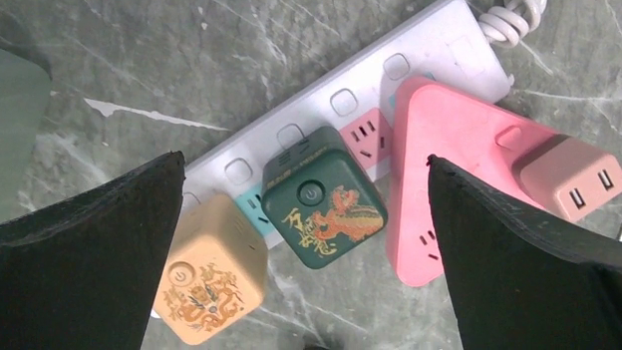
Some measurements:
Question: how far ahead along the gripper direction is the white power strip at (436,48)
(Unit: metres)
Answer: approx. 0.132m

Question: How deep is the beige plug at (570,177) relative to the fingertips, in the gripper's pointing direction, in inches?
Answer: approx. 1.5in

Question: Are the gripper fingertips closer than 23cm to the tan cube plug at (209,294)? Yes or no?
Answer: yes

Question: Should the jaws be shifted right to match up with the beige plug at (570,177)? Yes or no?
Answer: yes

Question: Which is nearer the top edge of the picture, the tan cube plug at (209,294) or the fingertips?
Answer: the fingertips

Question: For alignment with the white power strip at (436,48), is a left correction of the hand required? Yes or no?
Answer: no

